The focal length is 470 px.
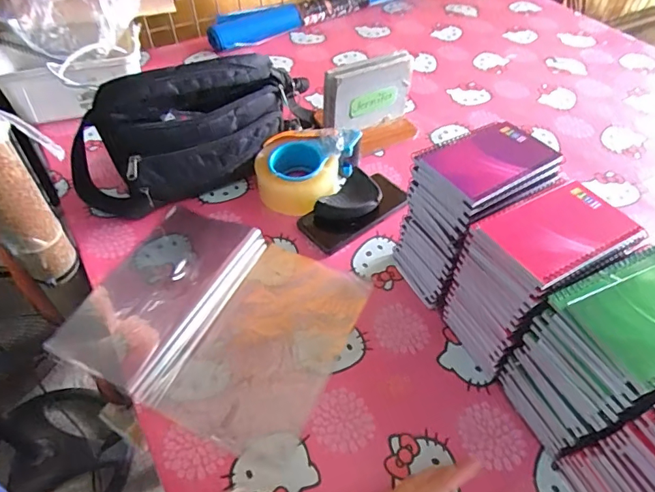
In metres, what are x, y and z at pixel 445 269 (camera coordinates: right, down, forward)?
(0.134, 0.026, 0.530)

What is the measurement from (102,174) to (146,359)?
0.380 metres

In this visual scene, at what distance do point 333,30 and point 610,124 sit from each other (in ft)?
2.016

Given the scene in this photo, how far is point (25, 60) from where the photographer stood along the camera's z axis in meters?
0.845

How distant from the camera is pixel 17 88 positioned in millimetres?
760

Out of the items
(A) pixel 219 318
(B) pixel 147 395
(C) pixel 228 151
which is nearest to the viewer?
(B) pixel 147 395

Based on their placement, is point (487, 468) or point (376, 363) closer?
point (487, 468)

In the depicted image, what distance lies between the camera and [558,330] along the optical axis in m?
0.388

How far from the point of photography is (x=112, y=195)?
704mm

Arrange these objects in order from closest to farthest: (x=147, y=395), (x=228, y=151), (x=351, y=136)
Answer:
(x=147, y=395), (x=228, y=151), (x=351, y=136)

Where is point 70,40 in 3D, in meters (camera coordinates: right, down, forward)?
(-0.387, -0.309, 0.700)

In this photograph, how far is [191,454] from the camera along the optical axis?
46.6 cm

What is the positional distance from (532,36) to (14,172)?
1047 mm

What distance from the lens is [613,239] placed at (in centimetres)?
41.9

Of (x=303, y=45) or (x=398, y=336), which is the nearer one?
(x=398, y=336)

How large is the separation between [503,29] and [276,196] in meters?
0.765

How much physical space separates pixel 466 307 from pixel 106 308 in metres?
0.433

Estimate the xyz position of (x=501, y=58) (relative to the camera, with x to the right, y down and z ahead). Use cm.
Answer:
(36.8, -39.7, 98.6)

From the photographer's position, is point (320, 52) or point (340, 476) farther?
point (320, 52)

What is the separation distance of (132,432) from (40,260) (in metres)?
0.456

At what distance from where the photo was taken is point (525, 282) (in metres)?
0.406

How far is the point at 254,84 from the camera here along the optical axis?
0.636 meters

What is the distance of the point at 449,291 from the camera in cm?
52.9
